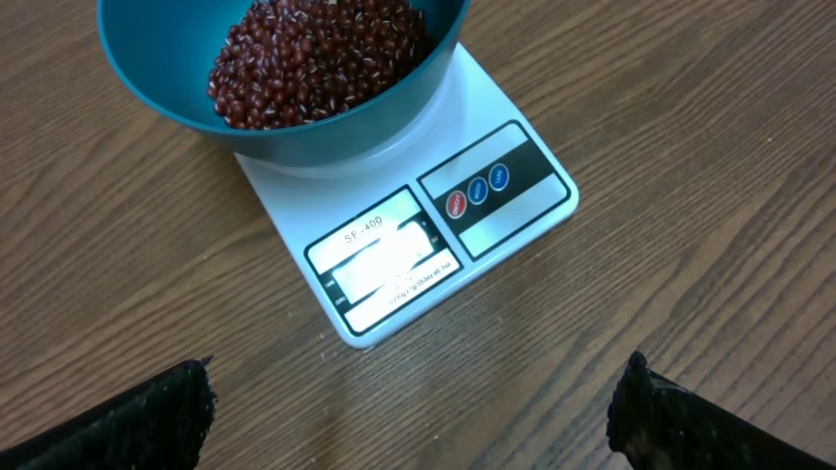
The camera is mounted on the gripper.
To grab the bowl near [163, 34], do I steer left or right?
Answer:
Left
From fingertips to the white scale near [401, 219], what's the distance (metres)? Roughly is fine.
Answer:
Approximately 0.14 metres
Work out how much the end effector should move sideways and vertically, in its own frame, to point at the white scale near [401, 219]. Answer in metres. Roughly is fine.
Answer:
Left by 0.01 metres, down by 0.02 metres
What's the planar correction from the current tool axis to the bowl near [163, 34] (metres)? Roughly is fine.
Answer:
Left by 0.13 metres, up by 0.07 metres
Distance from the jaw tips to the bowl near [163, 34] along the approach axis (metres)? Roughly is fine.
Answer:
Approximately 0.16 metres
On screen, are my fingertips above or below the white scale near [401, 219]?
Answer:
Below
